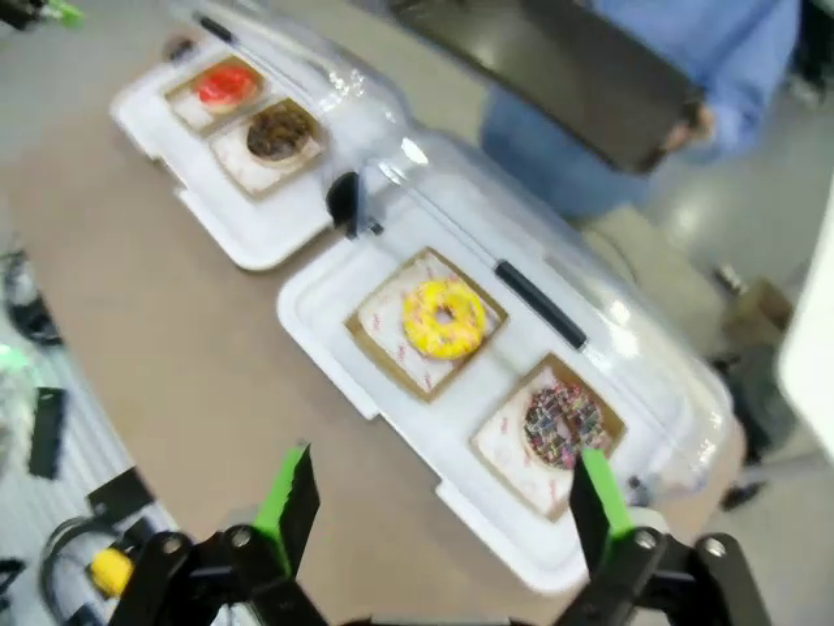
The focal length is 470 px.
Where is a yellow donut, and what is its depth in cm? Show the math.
Pixel: (452, 338)
Endpoints: (403, 319), (485, 319)
Size in the image = 485 − 403 = 82 px
Physical size ≈ 9.2 cm
Distance from the camera = focal length × physical size / size in the image = 470 × 9.2 / 82 = 52.7 cm
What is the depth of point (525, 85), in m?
0.418
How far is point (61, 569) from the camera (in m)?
0.508
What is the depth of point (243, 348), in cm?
52.4
